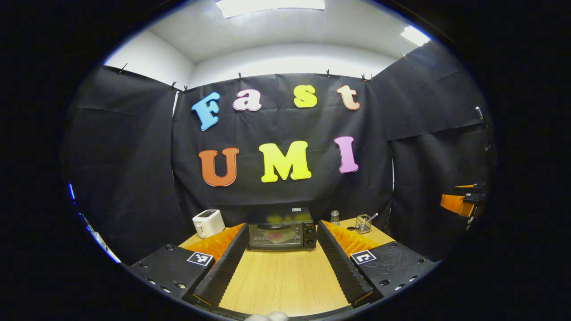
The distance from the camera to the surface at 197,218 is 25.0 in.
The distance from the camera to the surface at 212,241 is 3.7 in.
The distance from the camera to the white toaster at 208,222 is 25.6 in.
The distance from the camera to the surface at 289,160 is 37.2 in.
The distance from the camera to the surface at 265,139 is 37.5 in.
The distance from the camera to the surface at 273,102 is 37.7 in.
